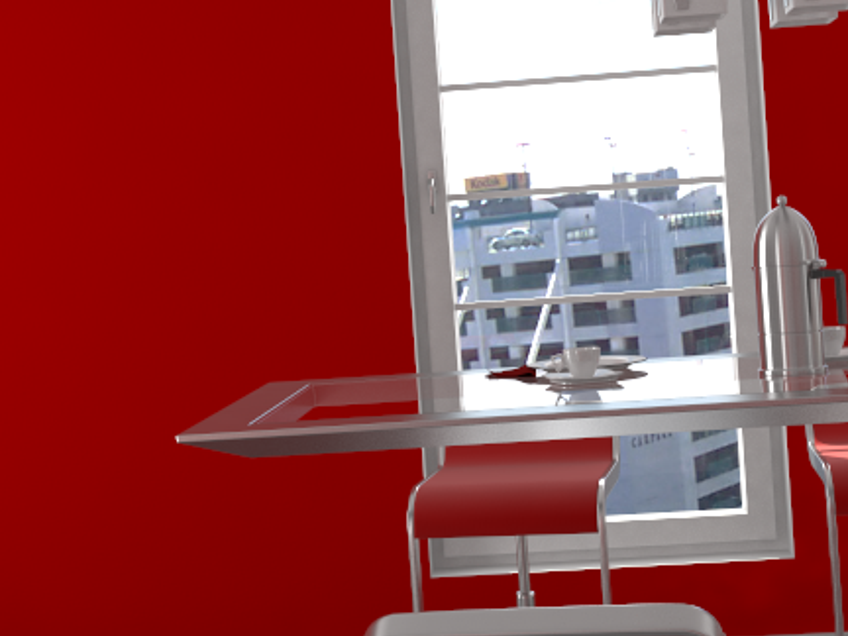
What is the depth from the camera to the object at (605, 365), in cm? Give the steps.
Edges: (538, 361), (642, 361)
True size parallel to the image plane: about 18.7 cm
Size in pixels = 642 - 538 = 104 px
Focal length: about 1740 px
Depth = focal length * true size / size in pixels = 1740 * 18.7 / 104 = 312.9 cm
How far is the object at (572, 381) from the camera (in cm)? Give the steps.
Edges: (537, 381), (623, 374)
True size parallel to the image plane: about 14.3 cm
Size in pixels = sqrt((623 - 537)^2 + (381 - 374)^2) = 86 px
Depth = focal length * true size / size in pixels = 1740 * 14.3 / 86 = 289.3 cm
